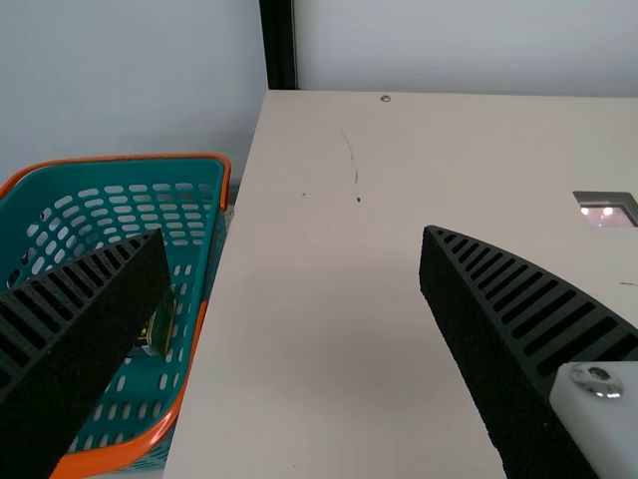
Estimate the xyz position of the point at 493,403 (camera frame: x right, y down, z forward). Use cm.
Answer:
(3.8, 3.7, 8.4)

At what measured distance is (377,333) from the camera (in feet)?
1.02

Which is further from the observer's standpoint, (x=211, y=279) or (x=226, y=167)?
(x=226, y=167)

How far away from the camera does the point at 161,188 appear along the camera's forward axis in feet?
1.87

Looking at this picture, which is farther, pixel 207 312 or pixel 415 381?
pixel 207 312

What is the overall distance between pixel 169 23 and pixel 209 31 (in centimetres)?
5.5

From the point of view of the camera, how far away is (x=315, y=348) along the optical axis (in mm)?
302

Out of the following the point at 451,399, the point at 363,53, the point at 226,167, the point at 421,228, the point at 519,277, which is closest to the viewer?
the point at 519,277

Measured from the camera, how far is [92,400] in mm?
90

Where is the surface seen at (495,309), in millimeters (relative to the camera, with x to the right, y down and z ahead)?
(40, 17, 88)

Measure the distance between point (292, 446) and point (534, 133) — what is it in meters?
0.46

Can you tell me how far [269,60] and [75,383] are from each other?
524mm

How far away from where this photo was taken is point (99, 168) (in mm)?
538

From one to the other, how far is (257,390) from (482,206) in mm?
286

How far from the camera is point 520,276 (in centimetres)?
9.3

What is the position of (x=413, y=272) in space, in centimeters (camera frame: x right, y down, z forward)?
(8.4, 3.5, 34.9)

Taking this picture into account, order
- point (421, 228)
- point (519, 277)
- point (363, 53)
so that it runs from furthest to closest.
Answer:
point (363, 53)
point (421, 228)
point (519, 277)

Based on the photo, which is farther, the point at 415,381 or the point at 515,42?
the point at 515,42

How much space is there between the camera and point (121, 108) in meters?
0.64

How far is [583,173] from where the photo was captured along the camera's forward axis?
1.438ft

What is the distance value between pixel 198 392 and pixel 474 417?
19.6cm

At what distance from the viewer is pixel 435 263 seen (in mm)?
117

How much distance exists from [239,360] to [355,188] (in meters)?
0.22
